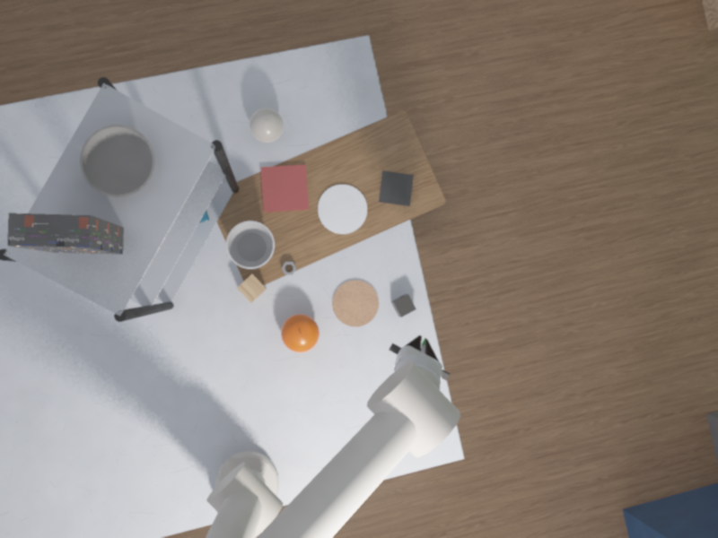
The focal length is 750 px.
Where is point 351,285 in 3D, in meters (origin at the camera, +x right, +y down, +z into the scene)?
(-0.015, 0.034, 1.514)

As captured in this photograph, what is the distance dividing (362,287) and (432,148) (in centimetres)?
107.0

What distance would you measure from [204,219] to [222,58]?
1115 millimetres

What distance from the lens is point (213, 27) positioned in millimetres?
2395

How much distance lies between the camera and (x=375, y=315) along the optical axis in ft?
4.98

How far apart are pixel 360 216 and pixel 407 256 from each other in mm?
128

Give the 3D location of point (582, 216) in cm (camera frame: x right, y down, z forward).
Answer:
(75.2, -17.6, 251.9)

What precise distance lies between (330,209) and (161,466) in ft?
2.00

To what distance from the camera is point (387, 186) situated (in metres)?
1.53

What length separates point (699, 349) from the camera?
2555mm

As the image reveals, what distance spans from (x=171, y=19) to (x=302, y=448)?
5.017 ft

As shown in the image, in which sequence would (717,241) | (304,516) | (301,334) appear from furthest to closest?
(717,241) > (301,334) > (304,516)

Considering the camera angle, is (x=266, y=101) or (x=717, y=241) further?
(x=717, y=241)

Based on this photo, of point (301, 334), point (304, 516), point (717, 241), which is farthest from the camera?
point (717, 241)

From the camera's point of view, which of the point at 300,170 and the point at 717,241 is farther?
the point at 717,241

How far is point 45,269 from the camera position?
1.00 meters

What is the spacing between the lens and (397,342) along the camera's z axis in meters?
1.53

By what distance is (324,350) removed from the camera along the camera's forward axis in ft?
4.95

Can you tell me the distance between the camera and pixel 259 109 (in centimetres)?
145.6

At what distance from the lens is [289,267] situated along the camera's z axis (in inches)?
59.24

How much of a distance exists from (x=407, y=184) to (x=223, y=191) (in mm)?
371

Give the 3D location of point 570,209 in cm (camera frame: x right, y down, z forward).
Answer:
(70.9, -20.0, 251.4)

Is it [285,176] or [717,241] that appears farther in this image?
[717,241]
